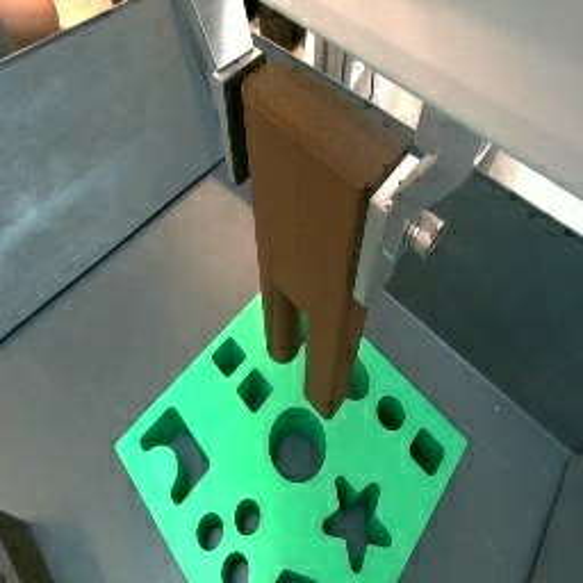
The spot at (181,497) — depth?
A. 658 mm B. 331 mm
B

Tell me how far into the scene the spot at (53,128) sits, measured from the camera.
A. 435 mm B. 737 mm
A

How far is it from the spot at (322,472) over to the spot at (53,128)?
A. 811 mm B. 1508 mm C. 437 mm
C

